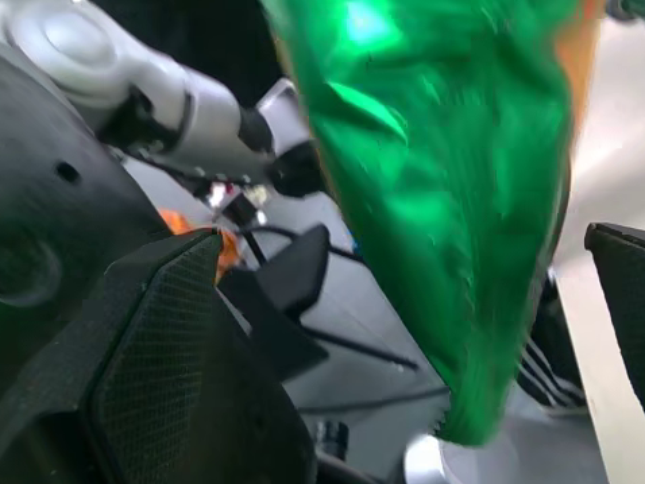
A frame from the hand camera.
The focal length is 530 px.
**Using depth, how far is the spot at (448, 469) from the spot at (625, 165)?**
25.3 centimetres

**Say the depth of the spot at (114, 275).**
8.0 centimetres

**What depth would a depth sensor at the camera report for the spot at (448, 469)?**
37.9 centimetres

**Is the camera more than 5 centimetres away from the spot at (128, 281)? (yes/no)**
yes

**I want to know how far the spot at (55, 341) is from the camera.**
6.9 centimetres

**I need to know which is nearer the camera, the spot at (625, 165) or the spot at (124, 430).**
the spot at (124, 430)

